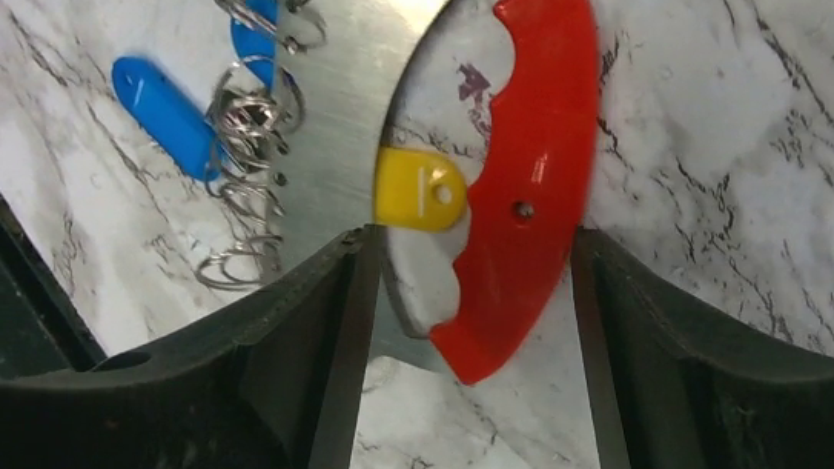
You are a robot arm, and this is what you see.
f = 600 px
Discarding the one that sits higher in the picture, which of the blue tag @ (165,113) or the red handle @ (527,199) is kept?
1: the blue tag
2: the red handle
2
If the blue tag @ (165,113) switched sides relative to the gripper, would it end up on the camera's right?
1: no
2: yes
2
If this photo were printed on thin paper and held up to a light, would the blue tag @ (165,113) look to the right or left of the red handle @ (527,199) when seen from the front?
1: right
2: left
2
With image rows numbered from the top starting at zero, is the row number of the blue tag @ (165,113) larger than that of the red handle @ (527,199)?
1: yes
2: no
2
